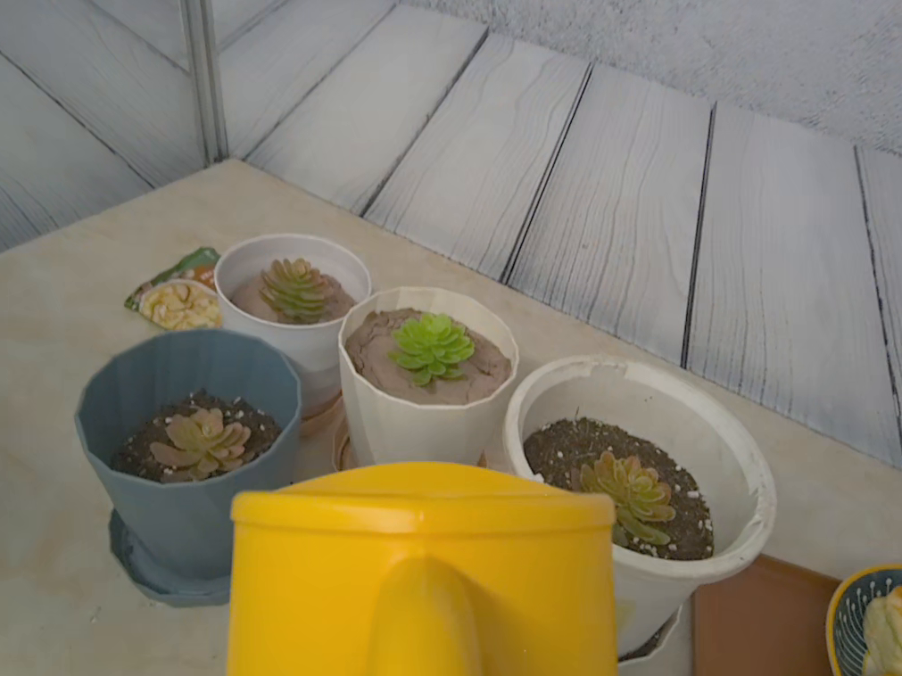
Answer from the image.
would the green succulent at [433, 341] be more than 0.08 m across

No

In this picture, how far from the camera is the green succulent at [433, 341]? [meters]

About 0.441 m

